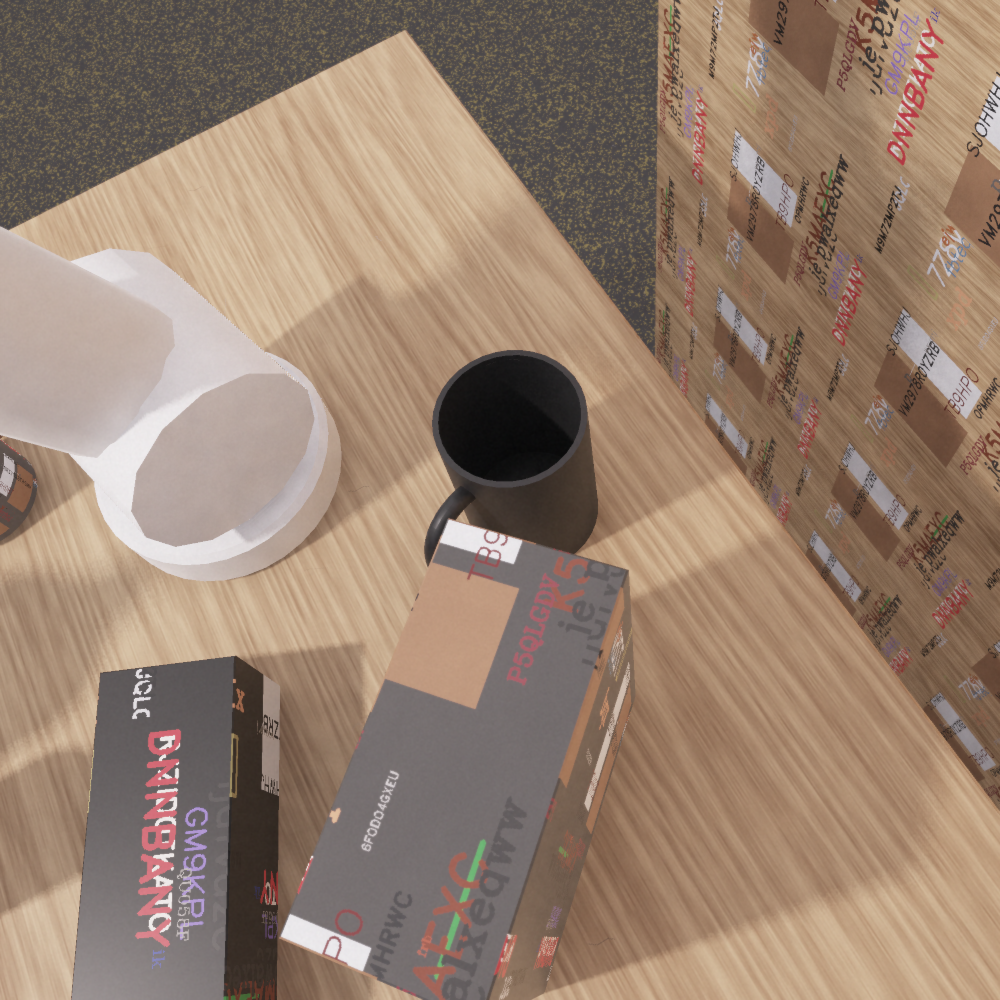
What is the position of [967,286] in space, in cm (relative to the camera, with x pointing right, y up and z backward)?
(31.9, 14.6, -66.7)

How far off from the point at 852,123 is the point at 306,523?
474 millimetres

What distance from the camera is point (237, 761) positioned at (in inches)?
18.26

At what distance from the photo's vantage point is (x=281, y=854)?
501 mm

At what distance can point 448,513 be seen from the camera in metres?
0.463

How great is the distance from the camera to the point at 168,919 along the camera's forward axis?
0.432m

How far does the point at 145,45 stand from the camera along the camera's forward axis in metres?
1.872

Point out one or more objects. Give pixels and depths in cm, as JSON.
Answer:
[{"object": "box", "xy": [476, 775], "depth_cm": 31.4}]

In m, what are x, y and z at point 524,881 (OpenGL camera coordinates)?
(0.007, -0.117, -0.299)

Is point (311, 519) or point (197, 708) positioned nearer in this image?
point (197, 708)

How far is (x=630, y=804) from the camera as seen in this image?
487mm

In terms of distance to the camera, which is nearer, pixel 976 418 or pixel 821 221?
pixel 976 418

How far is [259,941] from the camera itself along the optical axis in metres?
0.461

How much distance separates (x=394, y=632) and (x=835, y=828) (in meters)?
0.246

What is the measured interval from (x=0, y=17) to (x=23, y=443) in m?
1.776

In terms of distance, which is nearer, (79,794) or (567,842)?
(567,842)

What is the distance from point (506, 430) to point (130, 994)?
0.324 metres

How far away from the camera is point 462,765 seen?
12.43 inches
